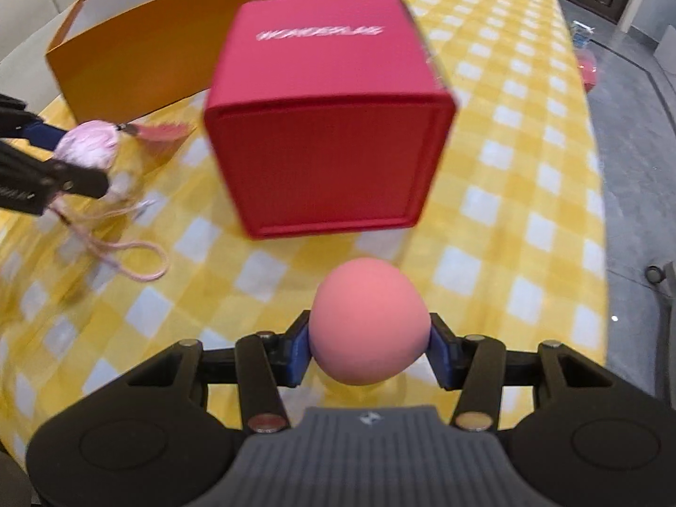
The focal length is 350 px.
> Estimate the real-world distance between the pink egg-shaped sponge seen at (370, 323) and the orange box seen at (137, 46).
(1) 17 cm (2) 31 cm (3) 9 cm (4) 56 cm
2
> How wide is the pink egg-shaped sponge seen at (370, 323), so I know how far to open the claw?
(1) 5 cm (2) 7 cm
1
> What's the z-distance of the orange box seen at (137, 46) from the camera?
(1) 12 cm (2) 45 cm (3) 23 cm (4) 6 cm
3
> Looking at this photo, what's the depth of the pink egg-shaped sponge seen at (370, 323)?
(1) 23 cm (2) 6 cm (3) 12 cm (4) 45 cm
3
